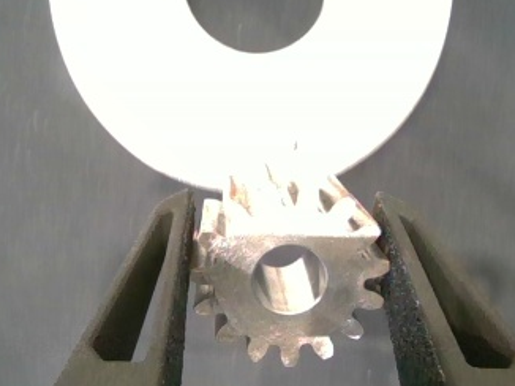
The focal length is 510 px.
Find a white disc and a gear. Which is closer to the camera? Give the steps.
White disc: pixel (212, 108), depth ≈ 18.6 cm
Gear: pixel (299, 299), depth ≈ 11.4 cm
Compare the depths: 11.4 < 18.6
Answer: gear
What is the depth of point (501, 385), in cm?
7.4
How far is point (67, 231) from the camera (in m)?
0.193
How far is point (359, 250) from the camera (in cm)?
10.5
